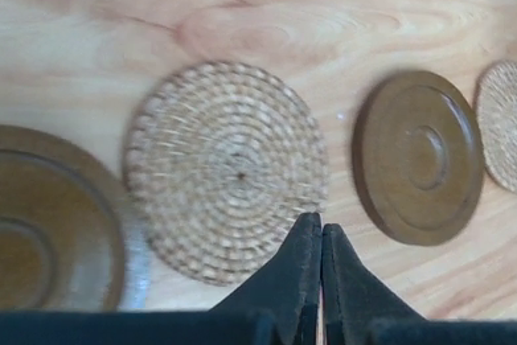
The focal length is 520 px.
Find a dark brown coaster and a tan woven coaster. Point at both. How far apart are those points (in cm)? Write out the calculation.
Dark brown coaster: at (11, 220), depth ~ 19.0 cm
Tan woven coaster: at (225, 159), depth ~ 24.7 cm
Difference in the image plane ~ 7.3 cm
Depth difference = 24.7 - 19.0 = 5.7 cm
Straight-line distance = sqrt(difference in the image plane**2 + depth difference**2) = sqrt(7.3**2 + 5.7**2) = 9.3 cm
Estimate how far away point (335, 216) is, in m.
0.289
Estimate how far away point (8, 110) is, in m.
0.199
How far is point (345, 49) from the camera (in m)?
0.302
